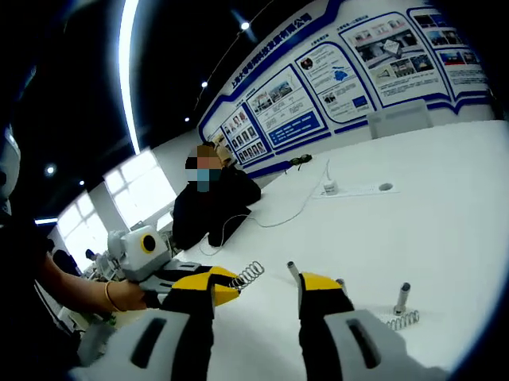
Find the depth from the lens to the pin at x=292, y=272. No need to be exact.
0.2 metres, roughly.
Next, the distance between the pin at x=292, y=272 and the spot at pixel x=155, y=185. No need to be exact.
Somewhere around 4.7 metres.
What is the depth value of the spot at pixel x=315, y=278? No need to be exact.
The depth is 0.1 metres.
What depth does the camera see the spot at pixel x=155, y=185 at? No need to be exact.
The camera is 4.0 metres from the spot at pixel x=155, y=185.
